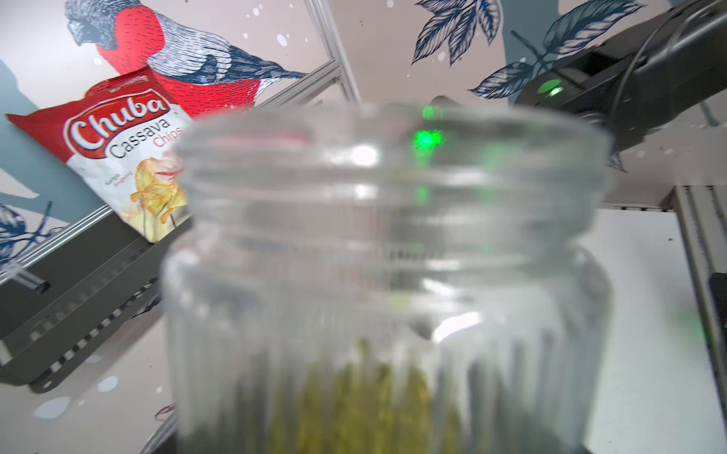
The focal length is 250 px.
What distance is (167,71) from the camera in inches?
18.47

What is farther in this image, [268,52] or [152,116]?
[268,52]

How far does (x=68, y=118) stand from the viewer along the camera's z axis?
348 millimetres

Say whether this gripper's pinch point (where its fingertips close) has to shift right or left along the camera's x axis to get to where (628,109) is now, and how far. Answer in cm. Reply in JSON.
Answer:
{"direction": "right", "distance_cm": 18.7}

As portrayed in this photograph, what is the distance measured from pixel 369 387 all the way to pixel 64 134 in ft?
1.612

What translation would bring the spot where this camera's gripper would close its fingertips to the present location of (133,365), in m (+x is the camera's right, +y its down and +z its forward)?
(-0.418, 0.195, 0.371)

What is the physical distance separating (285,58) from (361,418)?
714 mm

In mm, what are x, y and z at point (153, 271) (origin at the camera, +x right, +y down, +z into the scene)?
(-277, 61, 339)

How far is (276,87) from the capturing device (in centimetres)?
63.3

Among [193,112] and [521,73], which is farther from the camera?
[521,73]

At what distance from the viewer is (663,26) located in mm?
176

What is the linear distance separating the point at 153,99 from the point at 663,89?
1.926 ft

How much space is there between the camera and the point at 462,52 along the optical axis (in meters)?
0.579

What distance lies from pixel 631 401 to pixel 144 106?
0.797 meters

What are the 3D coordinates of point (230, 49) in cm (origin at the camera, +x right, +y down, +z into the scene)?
(-28.1, -34.6, 54.7)

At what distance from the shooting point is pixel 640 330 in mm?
389

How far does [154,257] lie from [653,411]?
26.47 inches

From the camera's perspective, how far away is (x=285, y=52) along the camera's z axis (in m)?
0.639

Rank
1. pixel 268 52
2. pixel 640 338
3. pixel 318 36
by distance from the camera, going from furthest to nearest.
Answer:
1. pixel 318 36
2. pixel 268 52
3. pixel 640 338

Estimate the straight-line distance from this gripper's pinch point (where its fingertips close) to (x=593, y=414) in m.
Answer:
0.443

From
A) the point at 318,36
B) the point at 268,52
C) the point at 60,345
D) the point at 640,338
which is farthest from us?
the point at 318,36

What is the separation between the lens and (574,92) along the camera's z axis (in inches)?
7.52

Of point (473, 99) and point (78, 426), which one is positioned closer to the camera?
point (78, 426)

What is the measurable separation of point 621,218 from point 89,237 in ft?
3.109

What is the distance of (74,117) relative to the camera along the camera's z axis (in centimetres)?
35.0

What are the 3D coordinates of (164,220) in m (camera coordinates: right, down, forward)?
(-0.289, -0.002, 0.372)

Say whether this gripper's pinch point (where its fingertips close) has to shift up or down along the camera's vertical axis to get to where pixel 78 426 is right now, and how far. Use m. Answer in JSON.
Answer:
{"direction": "down", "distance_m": 0.263}
